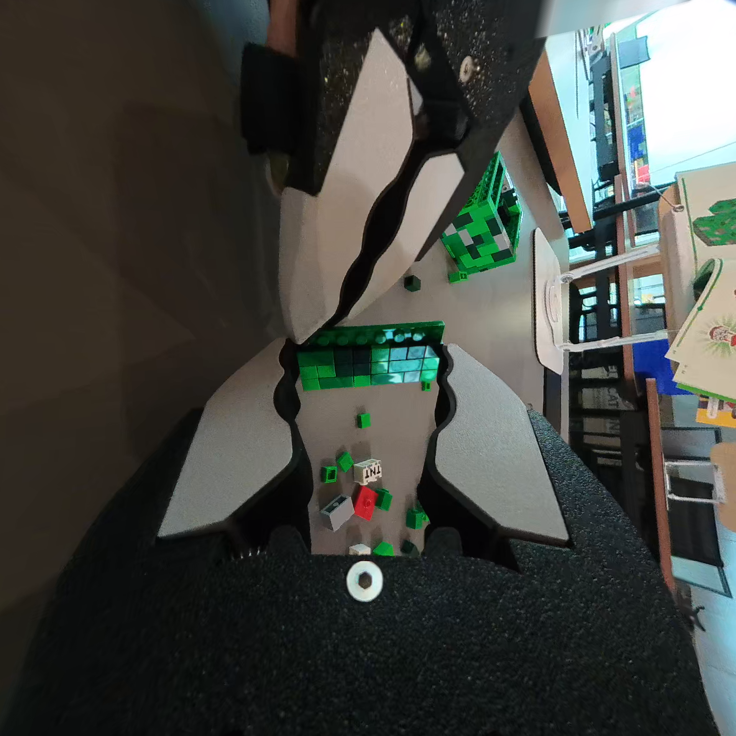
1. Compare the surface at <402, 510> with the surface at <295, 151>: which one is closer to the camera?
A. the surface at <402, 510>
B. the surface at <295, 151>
B
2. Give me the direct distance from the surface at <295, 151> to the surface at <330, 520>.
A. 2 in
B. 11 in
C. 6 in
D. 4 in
C
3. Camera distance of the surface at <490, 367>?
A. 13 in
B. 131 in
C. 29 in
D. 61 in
A
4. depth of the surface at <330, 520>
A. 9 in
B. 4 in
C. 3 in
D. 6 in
D
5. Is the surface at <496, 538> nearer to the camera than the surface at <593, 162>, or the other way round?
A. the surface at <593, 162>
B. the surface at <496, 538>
B
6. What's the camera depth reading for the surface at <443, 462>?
3 in
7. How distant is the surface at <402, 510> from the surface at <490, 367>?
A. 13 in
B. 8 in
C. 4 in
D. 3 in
B
